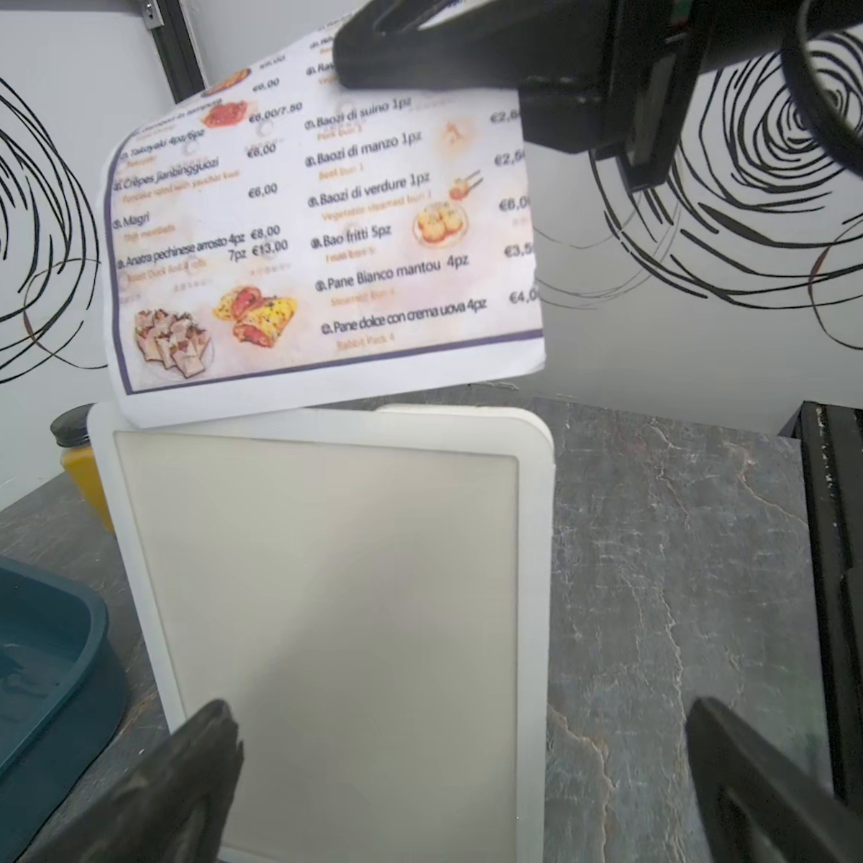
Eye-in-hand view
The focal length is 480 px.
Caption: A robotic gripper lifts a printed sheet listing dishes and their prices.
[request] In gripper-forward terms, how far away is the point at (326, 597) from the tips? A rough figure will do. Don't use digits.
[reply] Sixty-four millimetres.
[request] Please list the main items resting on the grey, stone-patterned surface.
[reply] White-framed panel, teal container, yellow jar with dark lid
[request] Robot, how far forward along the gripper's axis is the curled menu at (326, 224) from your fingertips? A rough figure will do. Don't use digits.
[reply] Ninety-one millimetres.
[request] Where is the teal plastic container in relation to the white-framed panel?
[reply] The teal container is to the left of the white-framed panel.
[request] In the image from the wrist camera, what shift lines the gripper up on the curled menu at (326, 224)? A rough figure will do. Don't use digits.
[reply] Left thirty-nine millimetres and up seventy-six millimetres.
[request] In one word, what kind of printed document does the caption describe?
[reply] Menu
